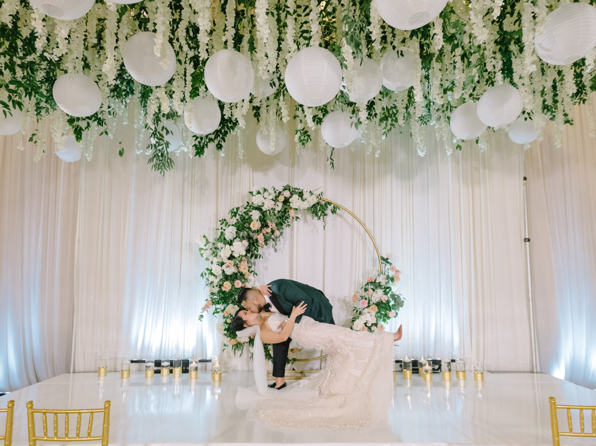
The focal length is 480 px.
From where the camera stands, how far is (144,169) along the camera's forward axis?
211 inches

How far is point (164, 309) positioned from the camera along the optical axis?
16.9ft

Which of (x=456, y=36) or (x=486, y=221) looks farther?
(x=486, y=221)

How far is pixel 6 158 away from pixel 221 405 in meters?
3.67

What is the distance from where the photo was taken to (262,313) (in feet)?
13.9

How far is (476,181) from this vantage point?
210 inches

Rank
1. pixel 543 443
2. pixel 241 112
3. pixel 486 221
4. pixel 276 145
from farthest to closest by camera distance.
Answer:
1. pixel 486 221
2. pixel 276 145
3. pixel 241 112
4. pixel 543 443

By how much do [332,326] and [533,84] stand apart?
251cm

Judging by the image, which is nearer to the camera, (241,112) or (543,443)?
(543,443)

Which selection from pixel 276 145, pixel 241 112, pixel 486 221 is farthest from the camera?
pixel 486 221

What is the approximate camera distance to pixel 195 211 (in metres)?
5.33

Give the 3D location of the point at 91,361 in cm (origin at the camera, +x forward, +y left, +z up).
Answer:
(507, 218, -146)

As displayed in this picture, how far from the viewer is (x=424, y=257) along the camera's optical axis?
5.25 meters

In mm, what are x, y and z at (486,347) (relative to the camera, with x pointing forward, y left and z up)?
(5092, -2029, -1343)

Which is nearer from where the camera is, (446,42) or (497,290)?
(446,42)

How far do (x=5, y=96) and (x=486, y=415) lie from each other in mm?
4336

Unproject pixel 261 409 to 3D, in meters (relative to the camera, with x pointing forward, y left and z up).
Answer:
(3.39, 0.26, -1.33)

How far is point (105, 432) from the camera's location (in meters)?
2.18

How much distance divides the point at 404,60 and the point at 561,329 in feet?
11.9

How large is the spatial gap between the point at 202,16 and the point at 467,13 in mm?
1781

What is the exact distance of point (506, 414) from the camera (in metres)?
3.33

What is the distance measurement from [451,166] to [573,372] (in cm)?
254

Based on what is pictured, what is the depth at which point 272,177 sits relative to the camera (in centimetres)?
541
